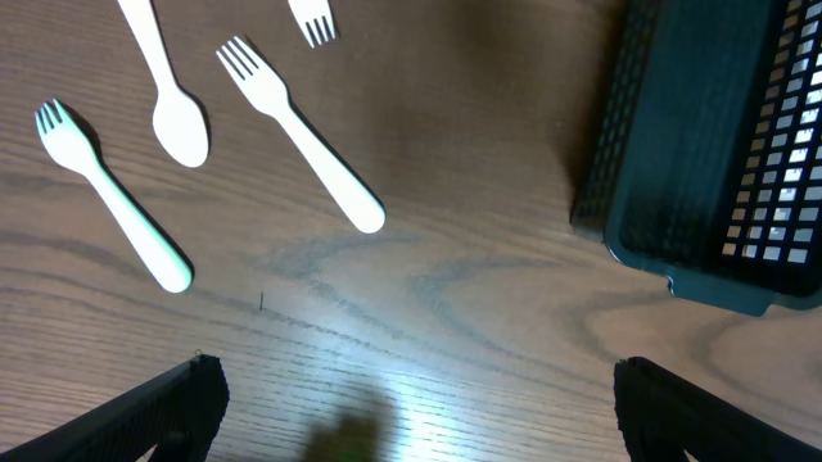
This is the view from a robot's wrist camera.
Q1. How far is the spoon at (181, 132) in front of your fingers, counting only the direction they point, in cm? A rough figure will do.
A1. 22

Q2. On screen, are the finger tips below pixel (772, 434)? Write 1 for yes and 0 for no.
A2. 0

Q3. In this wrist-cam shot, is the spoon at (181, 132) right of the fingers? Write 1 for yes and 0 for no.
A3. 0

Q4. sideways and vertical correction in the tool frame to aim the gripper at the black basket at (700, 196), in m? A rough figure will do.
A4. 0.21 to the right; 0.04 down

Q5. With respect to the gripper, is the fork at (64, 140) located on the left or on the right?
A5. left

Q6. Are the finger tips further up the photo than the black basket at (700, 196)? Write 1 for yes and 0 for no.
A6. 0

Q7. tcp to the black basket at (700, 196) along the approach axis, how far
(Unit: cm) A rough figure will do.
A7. 21

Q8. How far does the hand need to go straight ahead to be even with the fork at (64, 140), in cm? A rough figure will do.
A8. 21

